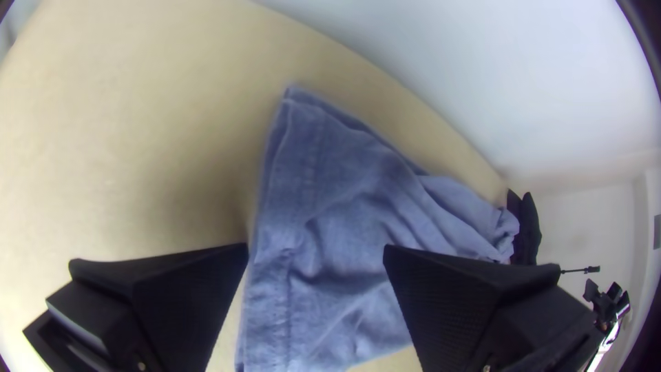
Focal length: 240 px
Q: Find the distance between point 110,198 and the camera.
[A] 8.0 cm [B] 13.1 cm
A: [A]
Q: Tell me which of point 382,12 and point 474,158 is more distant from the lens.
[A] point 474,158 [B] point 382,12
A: [A]
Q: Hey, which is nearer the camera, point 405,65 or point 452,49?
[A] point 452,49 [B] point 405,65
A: [A]
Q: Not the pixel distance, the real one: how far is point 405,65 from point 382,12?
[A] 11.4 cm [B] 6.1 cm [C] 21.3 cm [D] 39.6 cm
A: [A]
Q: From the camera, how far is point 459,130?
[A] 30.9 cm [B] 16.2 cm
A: [A]
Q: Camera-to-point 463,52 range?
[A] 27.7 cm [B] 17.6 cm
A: [A]
